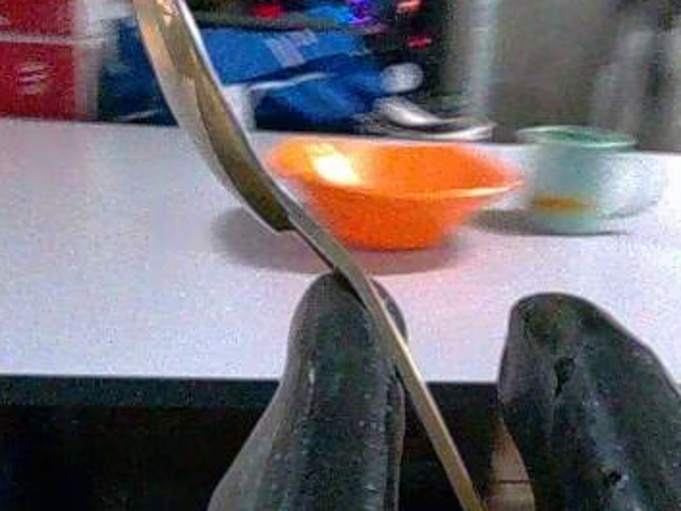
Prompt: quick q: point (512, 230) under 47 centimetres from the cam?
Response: no

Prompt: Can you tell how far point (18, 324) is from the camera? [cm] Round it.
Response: Point (18, 324) has a depth from the camera of 40 centimetres.

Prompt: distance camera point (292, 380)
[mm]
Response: Point (292, 380) is at a depth of 75 millimetres.

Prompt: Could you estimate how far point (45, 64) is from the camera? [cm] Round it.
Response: The camera sees point (45, 64) at a depth of 104 centimetres.

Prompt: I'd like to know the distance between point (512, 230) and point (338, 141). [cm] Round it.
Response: In the real scene, point (512, 230) and point (338, 141) are separated by 16 centimetres, point to point.

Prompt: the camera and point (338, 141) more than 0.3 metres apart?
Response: yes

